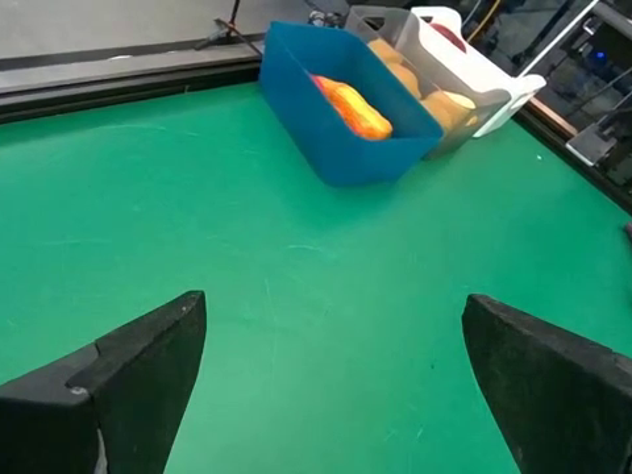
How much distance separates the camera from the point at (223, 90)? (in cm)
44.3 centimeters from the camera.
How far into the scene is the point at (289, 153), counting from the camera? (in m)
Roughly 0.422 meters.
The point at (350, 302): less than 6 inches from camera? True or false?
False
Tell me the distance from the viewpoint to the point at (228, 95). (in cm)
I'd estimate 43.9 centimeters.
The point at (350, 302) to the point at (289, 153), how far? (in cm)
I get 16.7 centimeters.
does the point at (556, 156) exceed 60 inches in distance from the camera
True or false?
False
